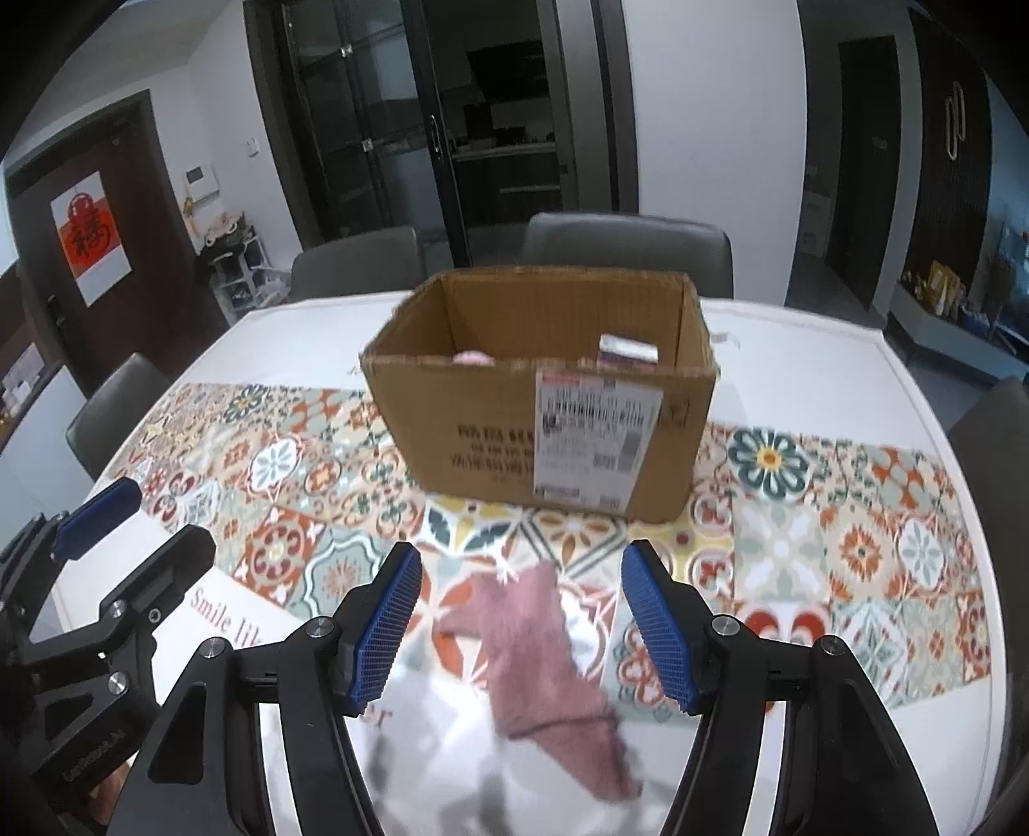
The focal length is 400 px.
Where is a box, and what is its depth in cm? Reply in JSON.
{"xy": [545, 427], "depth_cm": 25.2}
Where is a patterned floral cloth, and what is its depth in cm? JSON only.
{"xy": [805, 538], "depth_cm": 26.8}
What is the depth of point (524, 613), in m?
0.255
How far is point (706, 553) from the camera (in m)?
0.280
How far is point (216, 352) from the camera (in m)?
0.718
